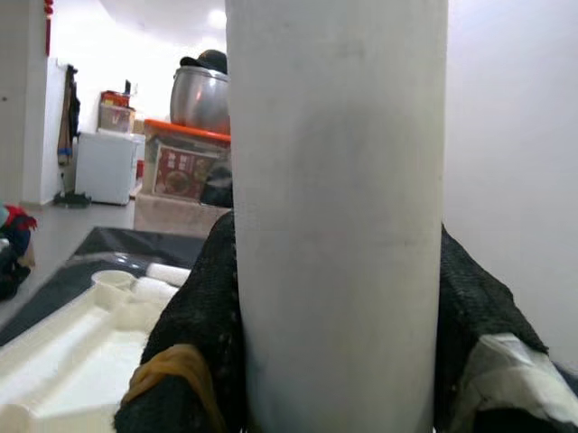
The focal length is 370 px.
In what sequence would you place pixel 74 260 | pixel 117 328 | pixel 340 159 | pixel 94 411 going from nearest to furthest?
pixel 340 159, pixel 94 411, pixel 117 328, pixel 74 260

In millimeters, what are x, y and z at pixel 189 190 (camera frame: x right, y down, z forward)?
(-372, -83, 1347)

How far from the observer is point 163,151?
1308mm

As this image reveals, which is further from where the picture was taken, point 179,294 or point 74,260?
point 74,260

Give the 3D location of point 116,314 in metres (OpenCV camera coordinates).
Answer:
(-0.222, 0.130, 0.466)

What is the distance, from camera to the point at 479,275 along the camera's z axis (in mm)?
65

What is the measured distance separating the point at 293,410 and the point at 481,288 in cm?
3.7

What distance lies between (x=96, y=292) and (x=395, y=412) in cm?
51.5

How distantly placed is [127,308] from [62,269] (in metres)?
0.204

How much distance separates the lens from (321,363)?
0.180ft

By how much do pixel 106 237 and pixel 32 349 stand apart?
0.459m

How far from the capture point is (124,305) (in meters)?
0.476

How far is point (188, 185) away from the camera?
52.89 inches

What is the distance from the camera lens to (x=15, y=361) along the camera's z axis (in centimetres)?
33.1

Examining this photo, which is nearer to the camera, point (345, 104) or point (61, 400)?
point (345, 104)

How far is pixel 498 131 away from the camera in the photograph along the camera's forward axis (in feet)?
2.742

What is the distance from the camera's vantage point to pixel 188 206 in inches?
52.25

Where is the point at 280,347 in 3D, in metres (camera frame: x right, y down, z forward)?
(-0.001, 0.021, 0.056)

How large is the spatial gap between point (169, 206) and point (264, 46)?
1.324 meters

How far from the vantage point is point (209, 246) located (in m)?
0.073

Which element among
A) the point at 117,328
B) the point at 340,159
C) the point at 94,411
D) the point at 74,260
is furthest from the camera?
the point at 74,260

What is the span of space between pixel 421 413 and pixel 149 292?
488mm

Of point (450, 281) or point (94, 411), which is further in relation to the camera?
point (94, 411)
